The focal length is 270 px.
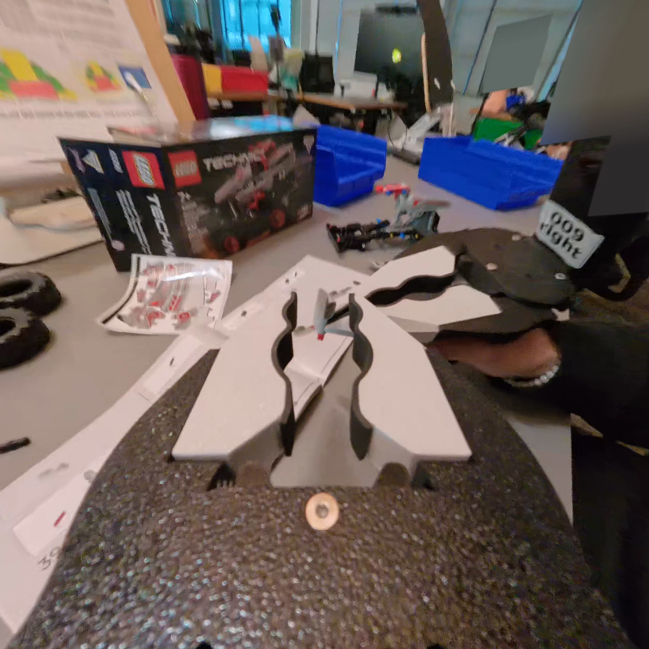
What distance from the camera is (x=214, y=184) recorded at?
1.035 ft

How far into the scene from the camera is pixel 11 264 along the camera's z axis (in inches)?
12.92

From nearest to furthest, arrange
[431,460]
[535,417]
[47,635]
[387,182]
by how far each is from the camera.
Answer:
[47,635] < [431,460] < [535,417] < [387,182]

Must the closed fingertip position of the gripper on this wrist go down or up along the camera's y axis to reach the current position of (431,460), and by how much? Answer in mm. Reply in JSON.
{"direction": "down", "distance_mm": 46}

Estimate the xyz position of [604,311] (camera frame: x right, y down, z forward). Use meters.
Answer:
(1.665, -0.079, 1.617)

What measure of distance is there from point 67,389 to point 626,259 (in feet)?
4.960

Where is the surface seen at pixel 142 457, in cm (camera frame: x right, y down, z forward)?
(-4.2, 3.0, 6.2)

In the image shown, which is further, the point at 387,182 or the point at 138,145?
the point at 387,182

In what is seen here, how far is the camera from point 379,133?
3489 millimetres

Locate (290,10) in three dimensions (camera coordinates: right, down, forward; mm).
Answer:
(-622, -5744, 4983)

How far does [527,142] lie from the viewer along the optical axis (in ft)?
3.652

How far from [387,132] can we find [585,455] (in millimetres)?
4106

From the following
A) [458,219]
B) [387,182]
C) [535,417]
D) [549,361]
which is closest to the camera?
[549,361]

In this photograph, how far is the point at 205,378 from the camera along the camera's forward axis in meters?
0.083

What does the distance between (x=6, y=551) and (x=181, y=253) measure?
27.6 centimetres

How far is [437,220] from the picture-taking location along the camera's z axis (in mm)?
437

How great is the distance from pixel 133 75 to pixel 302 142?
221mm

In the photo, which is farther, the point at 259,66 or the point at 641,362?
the point at 259,66

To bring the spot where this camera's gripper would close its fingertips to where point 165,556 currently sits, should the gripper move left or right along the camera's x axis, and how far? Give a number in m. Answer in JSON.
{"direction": "left", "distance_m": 0.026}

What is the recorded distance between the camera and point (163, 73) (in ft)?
1.203

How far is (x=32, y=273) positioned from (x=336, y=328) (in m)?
0.332

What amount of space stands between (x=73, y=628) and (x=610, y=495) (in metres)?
0.316

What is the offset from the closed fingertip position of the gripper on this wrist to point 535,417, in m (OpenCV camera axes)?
(0.184, 0.096, 0.084)

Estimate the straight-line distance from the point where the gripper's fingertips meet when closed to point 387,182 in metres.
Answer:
0.720

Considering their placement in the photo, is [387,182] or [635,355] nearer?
[635,355]

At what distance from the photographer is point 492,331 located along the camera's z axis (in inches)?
6.00

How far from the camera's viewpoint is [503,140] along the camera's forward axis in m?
1.201
